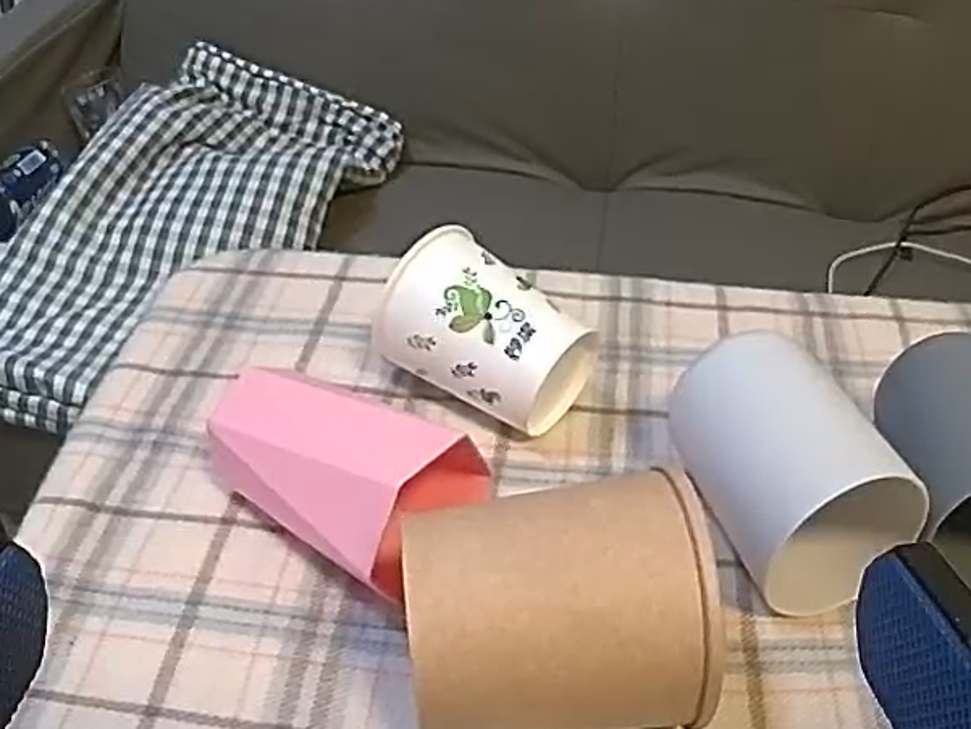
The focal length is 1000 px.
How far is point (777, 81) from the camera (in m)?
0.999
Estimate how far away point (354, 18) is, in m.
1.052
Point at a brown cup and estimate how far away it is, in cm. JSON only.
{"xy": [559, 624], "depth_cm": 26.6}
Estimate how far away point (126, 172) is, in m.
0.905
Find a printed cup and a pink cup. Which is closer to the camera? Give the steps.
Printed cup: pixel (482, 328), depth ≈ 40.5 cm
Pink cup: pixel (333, 463), depth ≈ 32.8 cm
Depths: 32.8 < 40.5
Closer to the camera: pink cup
